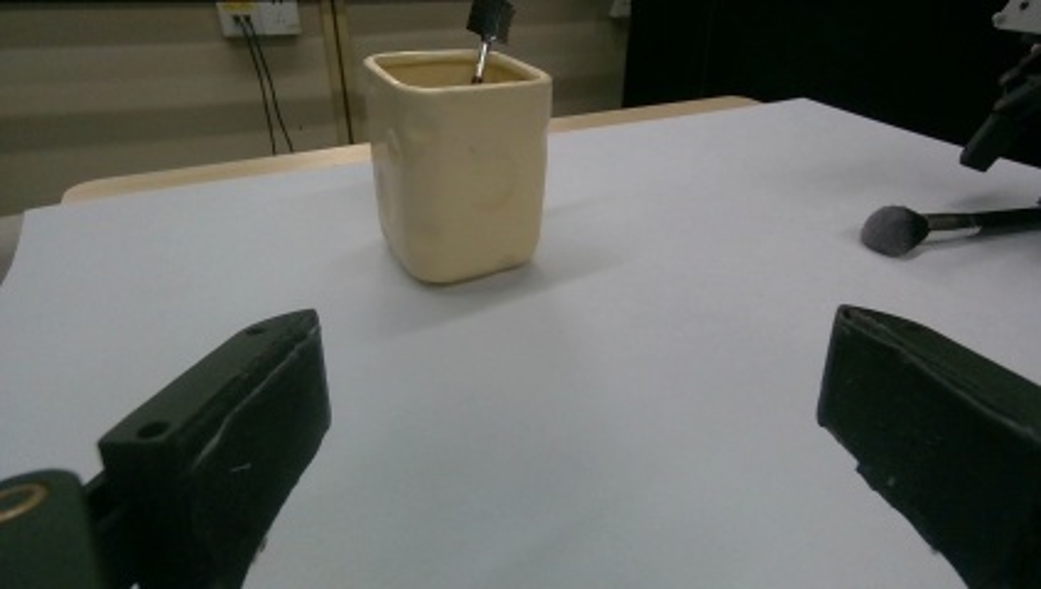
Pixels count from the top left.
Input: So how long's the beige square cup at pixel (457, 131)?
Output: Approximately 0.133 meters.
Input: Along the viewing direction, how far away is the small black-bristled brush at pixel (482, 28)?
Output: About 0.303 meters from the camera.
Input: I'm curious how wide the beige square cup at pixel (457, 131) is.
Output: Something like 0.095 meters.
